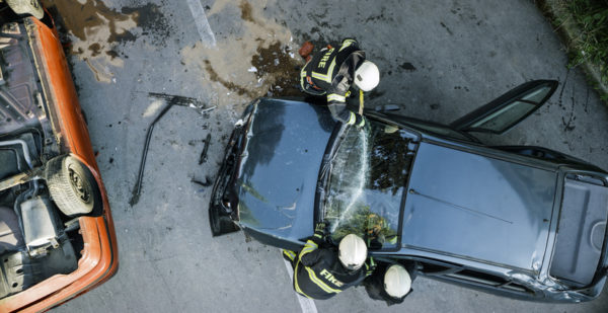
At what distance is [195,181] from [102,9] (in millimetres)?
2660

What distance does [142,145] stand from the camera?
14.6ft

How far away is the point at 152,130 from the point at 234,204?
6.13 feet

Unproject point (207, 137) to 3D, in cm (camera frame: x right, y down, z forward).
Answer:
(-131, -26, 448)

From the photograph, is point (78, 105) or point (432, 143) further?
point (78, 105)

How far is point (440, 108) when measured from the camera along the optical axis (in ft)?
15.2

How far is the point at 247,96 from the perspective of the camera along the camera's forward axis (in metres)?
4.54

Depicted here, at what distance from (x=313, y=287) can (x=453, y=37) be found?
3824 mm

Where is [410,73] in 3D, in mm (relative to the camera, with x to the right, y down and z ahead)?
(1490, -1158, 4625)

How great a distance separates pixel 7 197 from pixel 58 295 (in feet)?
4.02

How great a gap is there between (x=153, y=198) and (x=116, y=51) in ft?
6.75

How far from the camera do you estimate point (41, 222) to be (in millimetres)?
3480

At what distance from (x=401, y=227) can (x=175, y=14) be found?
13.1 ft

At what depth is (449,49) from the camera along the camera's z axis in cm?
465

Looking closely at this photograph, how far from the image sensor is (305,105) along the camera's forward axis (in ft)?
11.6

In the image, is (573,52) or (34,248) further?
(573,52)

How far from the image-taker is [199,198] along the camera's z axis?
14.4 feet

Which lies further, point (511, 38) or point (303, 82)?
point (511, 38)

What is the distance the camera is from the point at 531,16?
4707mm

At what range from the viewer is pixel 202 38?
455 cm

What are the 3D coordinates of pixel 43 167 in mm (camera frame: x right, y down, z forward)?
(-2794, 119, 3555)
